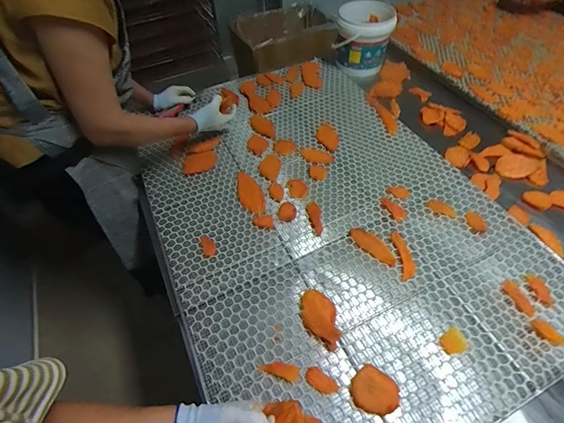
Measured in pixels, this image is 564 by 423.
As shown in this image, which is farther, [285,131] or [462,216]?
[285,131]

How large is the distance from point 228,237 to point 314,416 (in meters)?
0.403

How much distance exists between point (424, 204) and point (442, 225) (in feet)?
0.228

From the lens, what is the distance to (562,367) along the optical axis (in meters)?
0.568

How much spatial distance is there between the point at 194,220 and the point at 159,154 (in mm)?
314

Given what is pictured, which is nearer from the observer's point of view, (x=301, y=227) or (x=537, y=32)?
(x=301, y=227)

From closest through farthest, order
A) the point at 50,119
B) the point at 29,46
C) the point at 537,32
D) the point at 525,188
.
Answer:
the point at 29,46 → the point at 50,119 → the point at 525,188 → the point at 537,32

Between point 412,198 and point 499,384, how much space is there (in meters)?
0.428

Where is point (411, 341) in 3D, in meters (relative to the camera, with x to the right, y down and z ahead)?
(0.249, 0.250, 0.613)

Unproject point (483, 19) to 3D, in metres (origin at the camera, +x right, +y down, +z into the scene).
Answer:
(0.835, -0.799, 1.328)

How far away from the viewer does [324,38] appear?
1454 mm

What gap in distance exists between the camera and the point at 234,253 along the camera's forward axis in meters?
0.737

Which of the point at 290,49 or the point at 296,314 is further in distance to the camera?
the point at 290,49

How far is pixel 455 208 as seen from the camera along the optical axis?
79.3 cm

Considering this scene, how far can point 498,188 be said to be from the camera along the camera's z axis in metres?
0.825

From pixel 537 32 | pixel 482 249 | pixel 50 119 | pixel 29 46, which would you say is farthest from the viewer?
pixel 537 32

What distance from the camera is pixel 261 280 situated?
2.288 ft

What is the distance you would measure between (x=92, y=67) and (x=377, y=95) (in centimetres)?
83.9

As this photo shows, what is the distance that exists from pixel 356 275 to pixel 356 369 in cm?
19.2

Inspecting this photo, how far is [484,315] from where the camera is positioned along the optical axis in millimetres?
629

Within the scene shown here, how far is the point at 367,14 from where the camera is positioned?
1.119 metres

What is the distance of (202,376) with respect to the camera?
0.575 m

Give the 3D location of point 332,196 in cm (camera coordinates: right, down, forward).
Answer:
(13.2, -3.9, 84.0)
